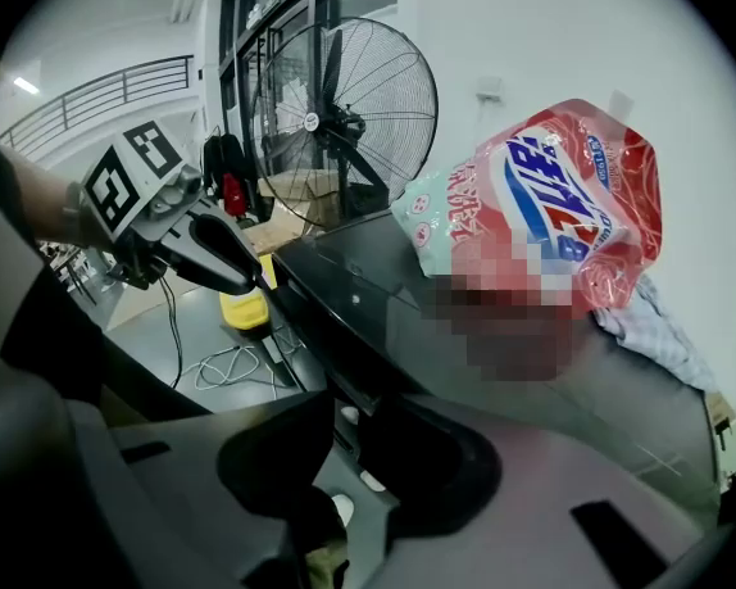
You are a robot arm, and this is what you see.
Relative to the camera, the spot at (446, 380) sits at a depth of 3.7 inches.
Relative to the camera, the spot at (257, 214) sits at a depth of 103.1 inches.
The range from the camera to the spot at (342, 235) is 9.8 inches.
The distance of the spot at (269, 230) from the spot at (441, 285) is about 54.1 inches.
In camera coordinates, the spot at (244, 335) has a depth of 22.4 inches.
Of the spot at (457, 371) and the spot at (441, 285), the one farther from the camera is the spot at (441, 285).
